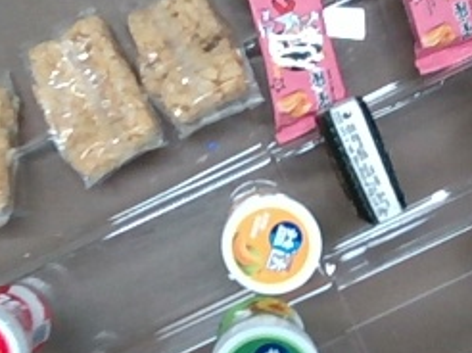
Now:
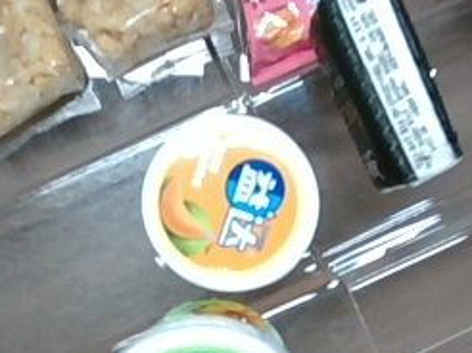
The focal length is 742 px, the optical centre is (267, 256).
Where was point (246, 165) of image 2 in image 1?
[280, 225]
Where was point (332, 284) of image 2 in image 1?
[328, 285]
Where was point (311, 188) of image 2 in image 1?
[317, 234]
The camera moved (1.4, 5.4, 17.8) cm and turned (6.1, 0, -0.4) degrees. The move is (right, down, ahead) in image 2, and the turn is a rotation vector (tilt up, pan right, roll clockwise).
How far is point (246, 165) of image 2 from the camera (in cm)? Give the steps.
Same point in image 1: (280, 225)
Lens distortion: small
Corrected for the turn = (280, 225) rotated by (-6.1, 0, 0.4) degrees = (280, 304)
Disparity in y = 304 - 165 = 139 px
Pixels from centre = 304 - 256 = 48 px
Depth = (focal length * move down - pixels from centre * move ahead) / disparity = (742 * 5.4 - 48 * 17.8) / 139 = (4006.8 - 854.4) / 139 = 3152.4 / 139 = 22.7 cm
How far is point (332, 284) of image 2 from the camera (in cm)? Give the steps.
Same point in image 1: (328, 285)
Lens distortion: small
Corrected for the turn = (328, 285) rotated by (-6.1, 0, 0.4) degrees = (328, 365)
Disparity in y = 365 - 284 = 81 px
Pixels from centre = 365 - 256 = 109 px
Depth = (focal length * move down - pixels from centre * move ahead) / disparity = (742 * 5.4 - 109 * 17.8) / 81 = (4006.8 - 1940.2) / 81 = 2066.6 / 81 = 25.5 cm
